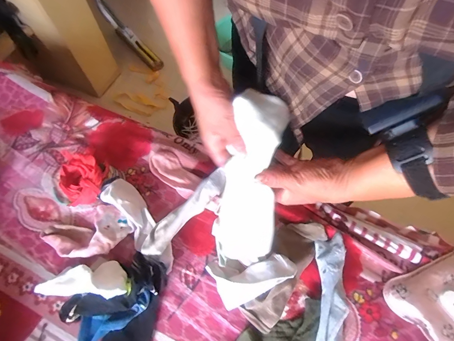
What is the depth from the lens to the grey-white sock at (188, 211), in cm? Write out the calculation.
Opposite edges: (224, 172), (143, 254)
True span parallel to the image plane ≈ 21.1 cm
Span in the image = √((224 - 143)² + (254 - 172)²) = 115 px
Focal length ≈ 280 px
Depth = focal length × true span / span in the image = 280 × 21.1 / 115 = 51.4 cm
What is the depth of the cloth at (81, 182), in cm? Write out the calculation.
Opposite edges: (76, 152), (76, 206)
True span parallel to the image plane ≈ 10.5 cm
Span in the image = 206 - 152 = 54 px
Depth = focal length × true span / span in the image = 280 × 10.5 / 54 = 54.4 cm
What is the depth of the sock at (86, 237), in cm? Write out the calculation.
Opposite edges: (53, 248), (125, 217)
True span parallel to the image plane ≈ 14.6 cm
Span in the image = √((125 - 53)² + (248 - 217)²) = 78 px
Depth = focal length × true span / span in the image = 280 × 14.6 / 78 = 52.4 cm
